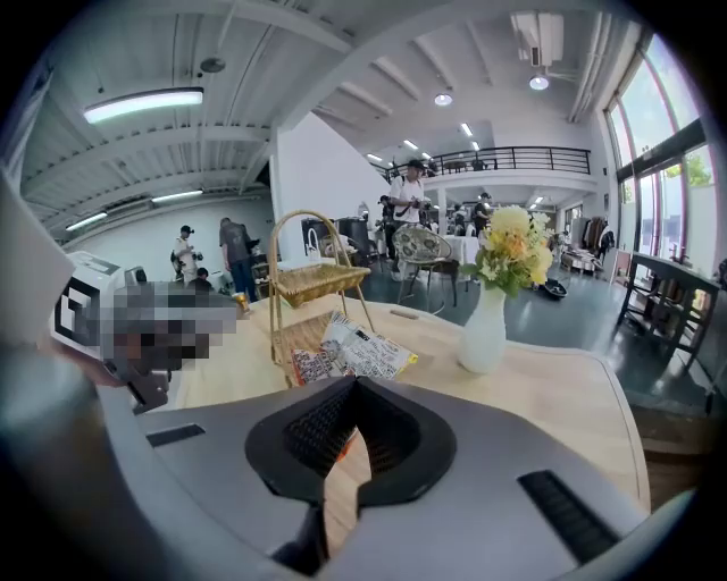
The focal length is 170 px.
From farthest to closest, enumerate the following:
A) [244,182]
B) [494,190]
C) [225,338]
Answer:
[494,190], [244,182], [225,338]

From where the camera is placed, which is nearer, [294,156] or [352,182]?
[294,156]

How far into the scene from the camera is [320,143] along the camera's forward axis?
263.0 centimetres

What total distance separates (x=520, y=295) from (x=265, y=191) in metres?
5.919

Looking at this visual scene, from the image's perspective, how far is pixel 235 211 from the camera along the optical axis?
365.0 cm

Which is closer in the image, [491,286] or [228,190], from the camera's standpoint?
[491,286]

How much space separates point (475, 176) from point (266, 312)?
6469mm

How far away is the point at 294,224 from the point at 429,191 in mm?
5392

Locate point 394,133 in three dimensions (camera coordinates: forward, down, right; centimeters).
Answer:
(499.4, -594.6, 127.1)

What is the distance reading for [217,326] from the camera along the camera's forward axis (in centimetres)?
13.5

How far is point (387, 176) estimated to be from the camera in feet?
20.304

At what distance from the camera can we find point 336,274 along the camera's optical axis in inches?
15.07

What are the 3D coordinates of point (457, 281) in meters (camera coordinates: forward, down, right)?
(1.515, -0.097, 0.922)

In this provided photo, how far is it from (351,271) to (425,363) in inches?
10.61

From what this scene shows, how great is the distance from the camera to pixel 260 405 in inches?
2.47

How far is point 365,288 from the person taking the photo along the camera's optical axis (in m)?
2.305

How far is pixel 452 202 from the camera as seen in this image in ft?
17.780
